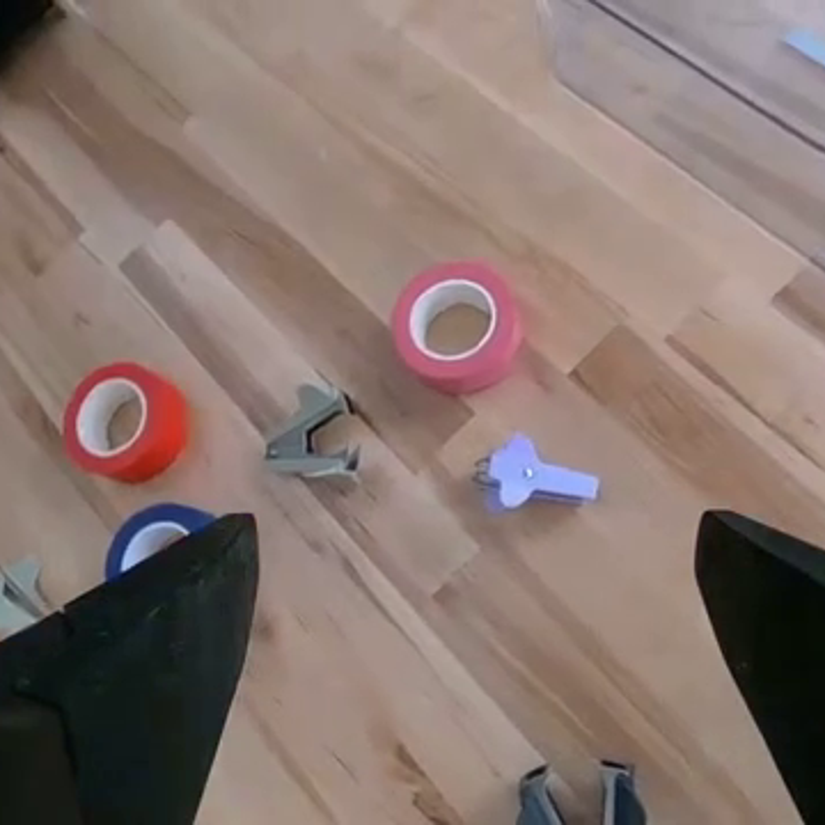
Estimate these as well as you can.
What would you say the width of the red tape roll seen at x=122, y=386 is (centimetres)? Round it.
approx. 7 centimetres
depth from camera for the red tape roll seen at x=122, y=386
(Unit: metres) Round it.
approx. 0.41 metres
